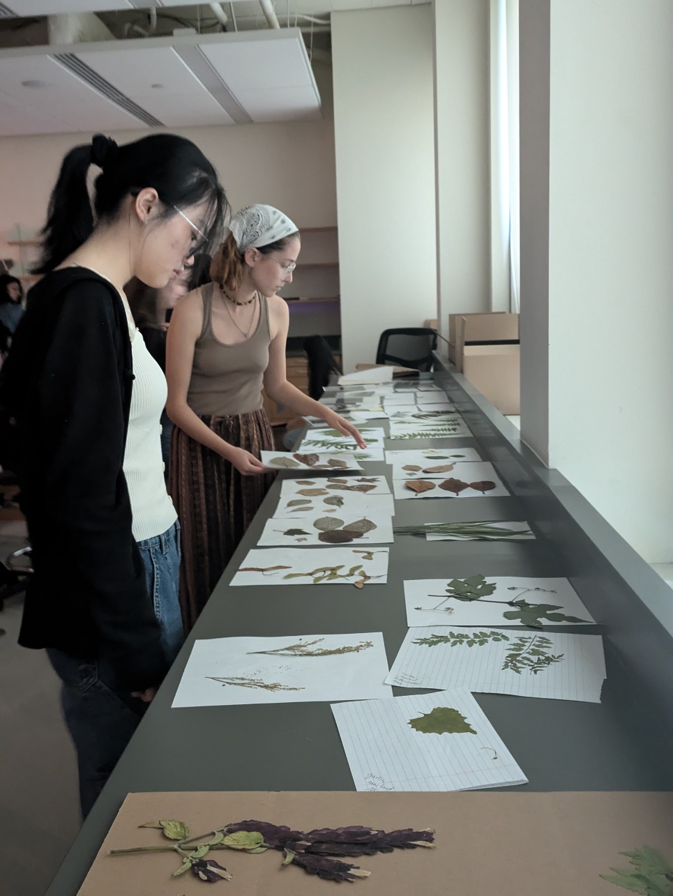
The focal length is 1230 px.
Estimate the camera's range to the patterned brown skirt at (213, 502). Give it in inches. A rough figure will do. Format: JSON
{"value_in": 128}
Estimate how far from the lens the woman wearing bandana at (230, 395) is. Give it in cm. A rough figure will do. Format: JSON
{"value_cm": 325}
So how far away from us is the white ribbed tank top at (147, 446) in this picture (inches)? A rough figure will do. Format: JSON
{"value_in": 91}
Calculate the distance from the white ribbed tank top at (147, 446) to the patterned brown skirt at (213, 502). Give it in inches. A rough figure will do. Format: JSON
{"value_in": 37}
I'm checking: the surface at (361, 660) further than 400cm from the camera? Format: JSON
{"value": false}
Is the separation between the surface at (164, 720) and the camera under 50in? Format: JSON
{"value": false}
